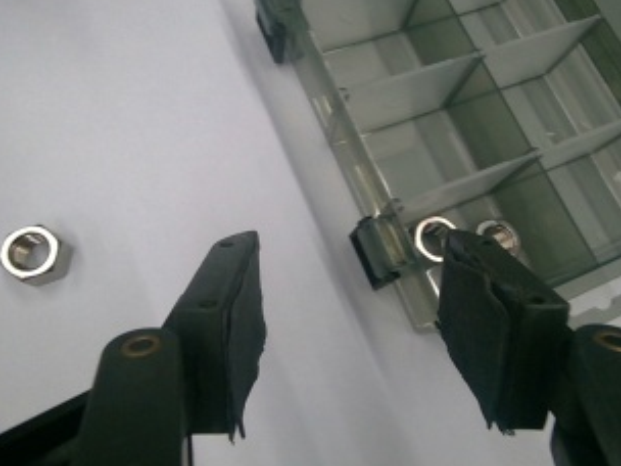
Q: Tell me the distance from the camera to the organizer seen at <536, 123>. Measure in inches. Number only.
A: 8.8
Q: distance from camera to the spot at pixel <526, 70>, in inches? Number only.
A: 8.5
Q: The spot at pixel <48, 315> is how far from the camera, in inches? Number only.
A: 6.9
Q: Say the depth of the spot at pixel <160, 293>. Measure in inches. Number only.
A: 7.2
Q: Give the depth of the spot at pixel <411, 350> relative to the camera. Measure in inches. Number only.
A: 7.3
